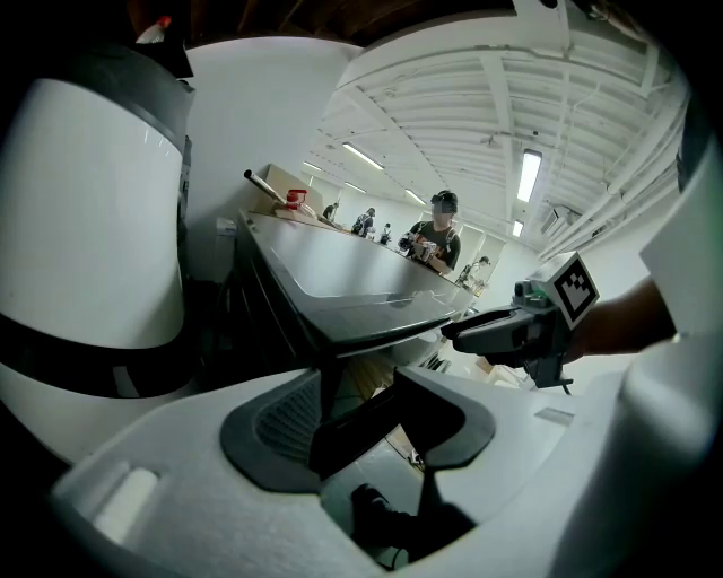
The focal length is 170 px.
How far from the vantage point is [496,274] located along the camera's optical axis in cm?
456.3

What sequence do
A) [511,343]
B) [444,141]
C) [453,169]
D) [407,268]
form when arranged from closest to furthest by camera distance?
[511,343] < [407,268] < [444,141] < [453,169]

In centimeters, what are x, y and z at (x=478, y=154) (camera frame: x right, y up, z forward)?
(179.1, 202.7, 191.1)

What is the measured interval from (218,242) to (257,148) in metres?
0.804

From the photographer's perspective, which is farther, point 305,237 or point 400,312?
point 305,237

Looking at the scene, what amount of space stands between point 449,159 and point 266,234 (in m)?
3.661

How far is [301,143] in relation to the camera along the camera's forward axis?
1.133 m

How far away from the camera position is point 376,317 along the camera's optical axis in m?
0.140

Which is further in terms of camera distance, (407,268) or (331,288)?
(407,268)

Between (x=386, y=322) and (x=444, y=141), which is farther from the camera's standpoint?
(x=444, y=141)

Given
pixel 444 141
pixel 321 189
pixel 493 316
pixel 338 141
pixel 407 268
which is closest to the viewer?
pixel 493 316

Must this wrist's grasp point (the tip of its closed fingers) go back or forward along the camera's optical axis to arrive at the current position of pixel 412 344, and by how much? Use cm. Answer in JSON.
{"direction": "forward", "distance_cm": 3.9}

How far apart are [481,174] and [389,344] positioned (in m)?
3.778

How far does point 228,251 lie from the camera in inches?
31.14

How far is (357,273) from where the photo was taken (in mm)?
242

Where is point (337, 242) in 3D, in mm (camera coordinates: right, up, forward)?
(-62, 114, 429)

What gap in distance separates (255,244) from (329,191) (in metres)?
6.071

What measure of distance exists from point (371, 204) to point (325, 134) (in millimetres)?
2585

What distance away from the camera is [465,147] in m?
1.919

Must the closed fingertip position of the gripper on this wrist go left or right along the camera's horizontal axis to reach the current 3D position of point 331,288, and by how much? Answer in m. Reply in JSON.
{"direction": "left", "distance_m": 0.038}

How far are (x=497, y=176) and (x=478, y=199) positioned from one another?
1416 mm

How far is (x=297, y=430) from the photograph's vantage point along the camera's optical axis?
0.225ft

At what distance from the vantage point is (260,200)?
3.651 feet

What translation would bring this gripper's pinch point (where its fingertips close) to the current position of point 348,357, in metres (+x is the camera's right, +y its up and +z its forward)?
(-0.017, 0.005, 0.000)

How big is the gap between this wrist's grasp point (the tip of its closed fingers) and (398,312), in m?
0.057

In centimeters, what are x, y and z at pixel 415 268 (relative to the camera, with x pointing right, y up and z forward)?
(16.4, 5.5, 50.6)

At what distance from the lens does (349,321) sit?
12.4cm
